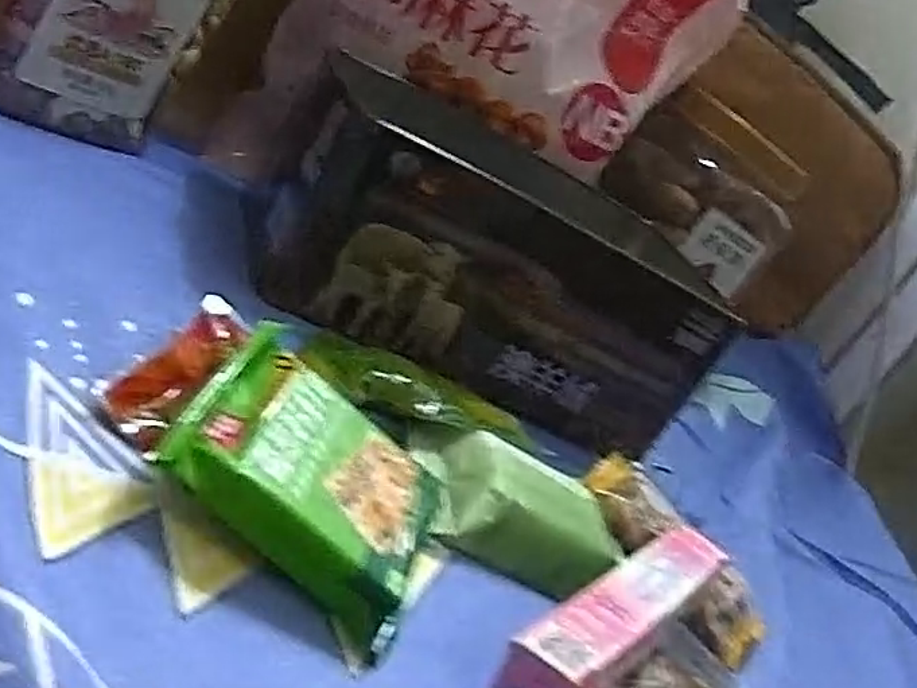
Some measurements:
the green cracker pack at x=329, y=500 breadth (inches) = 2.8
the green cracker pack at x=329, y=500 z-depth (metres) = 0.254
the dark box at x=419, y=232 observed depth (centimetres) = 37.5
